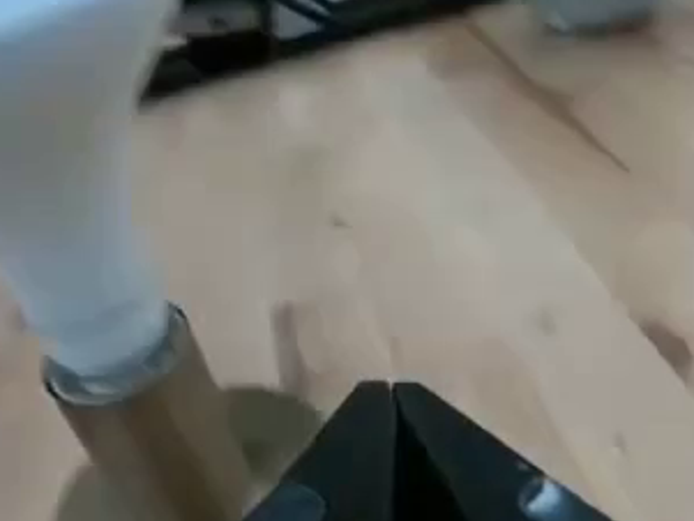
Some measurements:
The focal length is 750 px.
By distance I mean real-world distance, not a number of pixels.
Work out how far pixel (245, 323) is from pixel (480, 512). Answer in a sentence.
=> It comes to 265 millimetres.
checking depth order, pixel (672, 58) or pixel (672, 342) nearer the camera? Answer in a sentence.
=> Pixel (672, 342) is closer to the camera.
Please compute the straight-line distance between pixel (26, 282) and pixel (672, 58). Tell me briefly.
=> approx 405 millimetres
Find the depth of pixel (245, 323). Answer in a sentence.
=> It's roughly 327 millimetres from the lens.
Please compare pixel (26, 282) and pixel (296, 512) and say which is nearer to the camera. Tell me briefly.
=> Pixel (296, 512).
